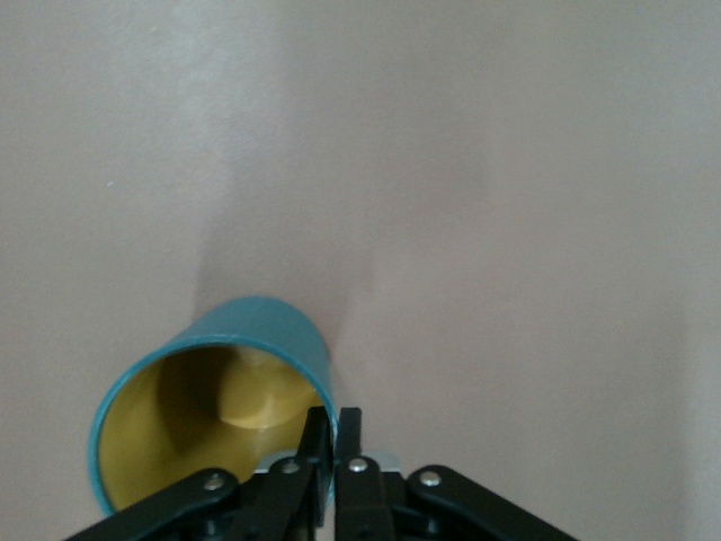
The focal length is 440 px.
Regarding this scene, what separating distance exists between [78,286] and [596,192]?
0.28 meters

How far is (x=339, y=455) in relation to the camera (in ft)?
0.41

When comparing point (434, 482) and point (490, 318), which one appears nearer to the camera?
point (434, 482)

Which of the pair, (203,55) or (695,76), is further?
(695,76)

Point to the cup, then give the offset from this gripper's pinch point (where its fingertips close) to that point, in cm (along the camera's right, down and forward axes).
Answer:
[214, 389], offset (-6.2, -0.2, 5.0)

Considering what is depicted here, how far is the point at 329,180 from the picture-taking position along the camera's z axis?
0.22 metres

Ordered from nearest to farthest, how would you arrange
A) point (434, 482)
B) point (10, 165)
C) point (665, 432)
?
point (434, 482) → point (10, 165) → point (665, 432)

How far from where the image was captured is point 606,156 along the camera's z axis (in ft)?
0.80

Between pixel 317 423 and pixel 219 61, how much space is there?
175 mm

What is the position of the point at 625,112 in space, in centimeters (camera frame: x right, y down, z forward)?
(14.7, -9.0, 24.2)

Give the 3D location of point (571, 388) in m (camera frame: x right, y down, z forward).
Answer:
(0.122, 0.068, 0.254)

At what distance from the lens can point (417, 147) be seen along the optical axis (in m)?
0.23

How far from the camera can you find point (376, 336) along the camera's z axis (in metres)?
0.23

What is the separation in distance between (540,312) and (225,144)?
0.19 metres

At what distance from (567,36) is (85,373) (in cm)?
30.7

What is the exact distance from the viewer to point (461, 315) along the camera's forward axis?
240 millimetres

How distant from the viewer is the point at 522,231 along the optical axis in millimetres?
240

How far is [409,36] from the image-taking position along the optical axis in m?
0.22
